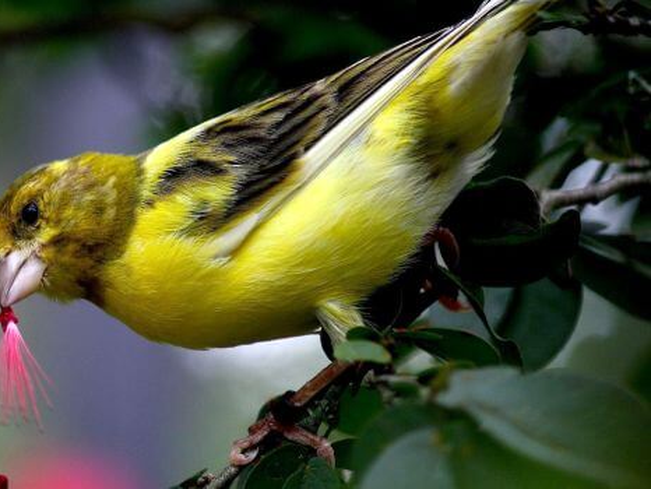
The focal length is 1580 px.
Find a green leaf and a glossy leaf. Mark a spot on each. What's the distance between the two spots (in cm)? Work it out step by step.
Green leaf: at (507, 234), depth ≈ 25.7 cm
Glossy leaf: at (520, 253), depth ≈ 25.2 cm
Offset across the image ≈ 0.3 cm
Depth offset = 25.7 − 25.2 = 0.5 cm
Straight-line distance = √(offset across the image² + depth offset²) = √(0.3² + 0.5²) = 0.6 cm
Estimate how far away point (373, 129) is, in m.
0.286
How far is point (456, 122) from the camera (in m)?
0.285
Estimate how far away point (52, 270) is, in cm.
30.4
